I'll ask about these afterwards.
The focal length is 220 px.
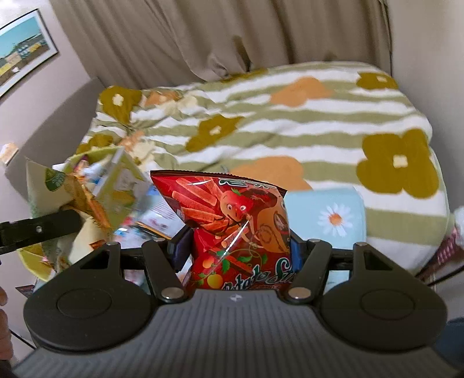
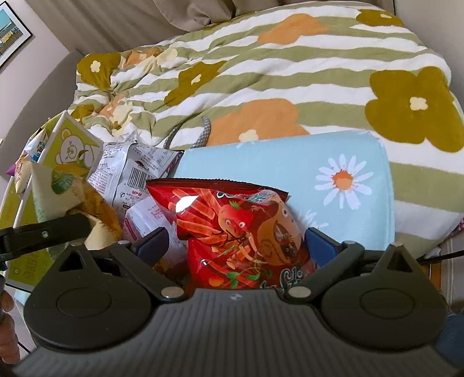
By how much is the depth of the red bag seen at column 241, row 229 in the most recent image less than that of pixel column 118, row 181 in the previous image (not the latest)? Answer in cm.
26.9 cm
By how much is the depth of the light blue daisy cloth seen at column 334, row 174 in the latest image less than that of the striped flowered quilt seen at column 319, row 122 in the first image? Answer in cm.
53.2 cm
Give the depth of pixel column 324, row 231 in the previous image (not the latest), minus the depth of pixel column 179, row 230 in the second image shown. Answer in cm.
16.4 cm
